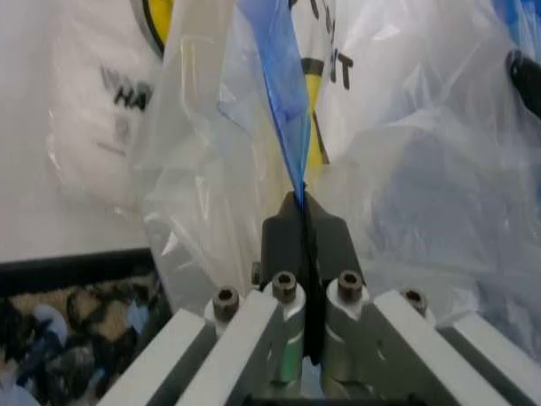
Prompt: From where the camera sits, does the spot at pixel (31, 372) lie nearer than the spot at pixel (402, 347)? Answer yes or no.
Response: No

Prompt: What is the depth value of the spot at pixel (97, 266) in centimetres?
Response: 47.0 centimetres

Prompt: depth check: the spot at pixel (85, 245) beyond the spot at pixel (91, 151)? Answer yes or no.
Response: Yes

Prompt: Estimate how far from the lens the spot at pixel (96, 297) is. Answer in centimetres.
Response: 46.7 centimetres

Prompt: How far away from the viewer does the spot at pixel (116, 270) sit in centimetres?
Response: 49.2 centimetres

